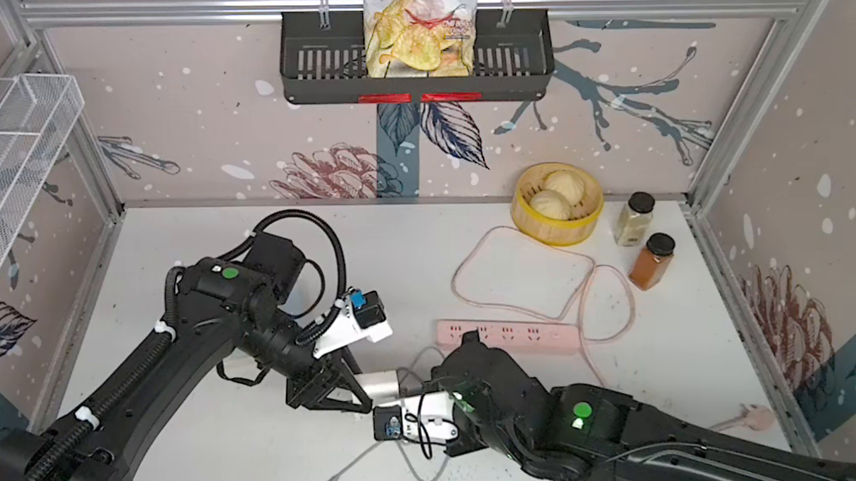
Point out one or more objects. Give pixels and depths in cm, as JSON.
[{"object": "orange spice jar", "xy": [648, 269], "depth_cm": 105.5}, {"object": "pale spice jar", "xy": [631, 228], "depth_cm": 111.8}, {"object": "white bun in steamer", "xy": [562, 190], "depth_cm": 117.3}, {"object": "aluminium frame crossbar", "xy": [620, 8], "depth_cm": 93.8}, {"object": "yellow bamboo steamer basket", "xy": [557, 204], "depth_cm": 112.8}]
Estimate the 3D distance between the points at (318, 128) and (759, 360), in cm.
87.2
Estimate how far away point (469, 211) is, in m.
1.23
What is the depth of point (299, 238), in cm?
73.3
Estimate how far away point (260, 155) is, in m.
1.20
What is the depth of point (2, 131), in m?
0.87
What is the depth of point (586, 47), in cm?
105.6
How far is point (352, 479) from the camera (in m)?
0.88
